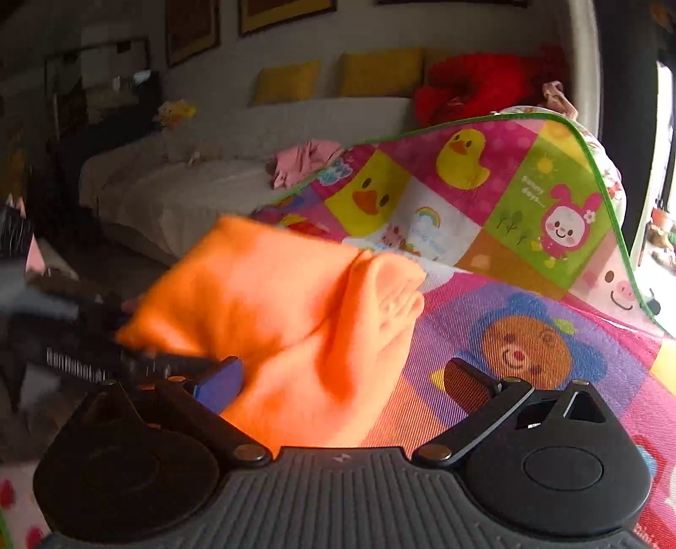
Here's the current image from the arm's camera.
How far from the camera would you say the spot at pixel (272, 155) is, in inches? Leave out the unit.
55.1
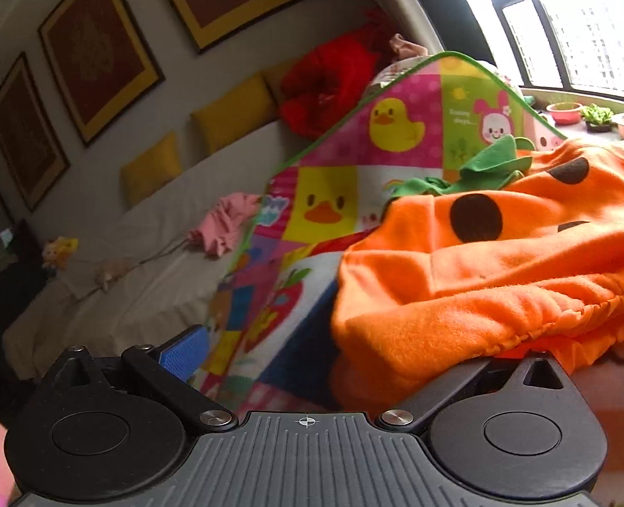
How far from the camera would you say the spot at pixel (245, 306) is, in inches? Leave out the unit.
23.5
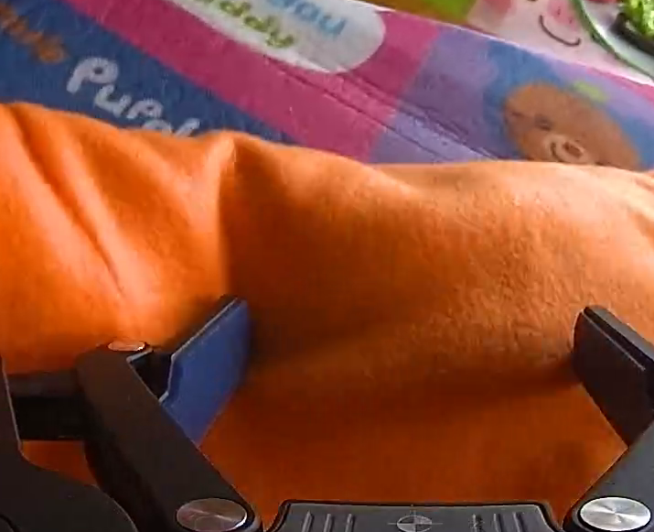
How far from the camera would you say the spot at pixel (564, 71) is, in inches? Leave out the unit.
14.7
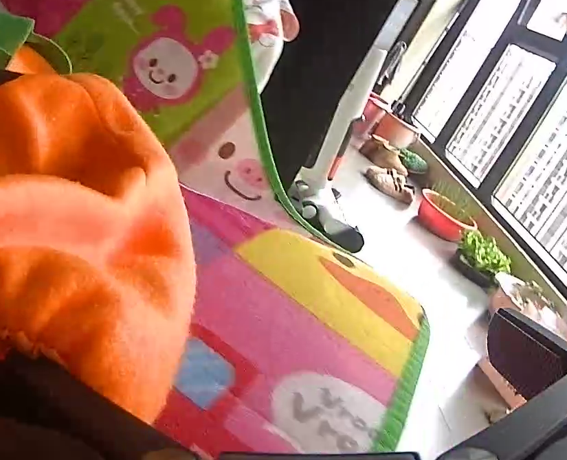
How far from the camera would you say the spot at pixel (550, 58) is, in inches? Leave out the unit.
97.1
